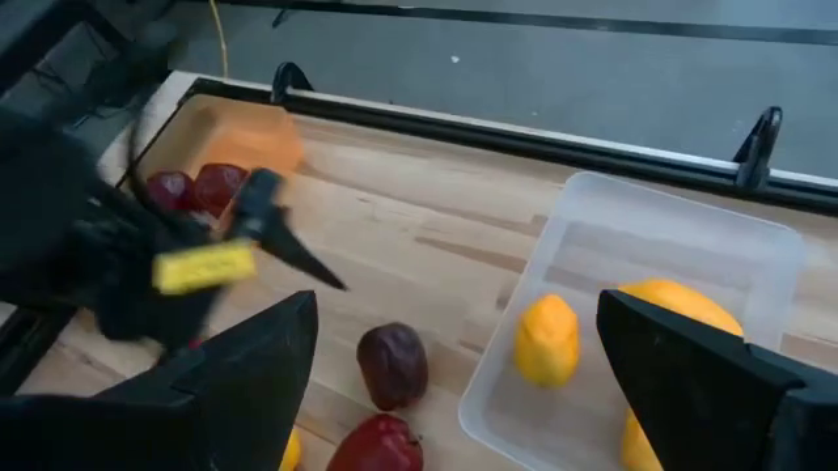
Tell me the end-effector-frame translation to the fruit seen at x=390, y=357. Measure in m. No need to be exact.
0.04 m left; 0.17 m down; 0.21 m forward
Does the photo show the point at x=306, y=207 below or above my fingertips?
above
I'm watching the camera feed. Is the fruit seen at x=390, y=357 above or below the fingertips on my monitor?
below
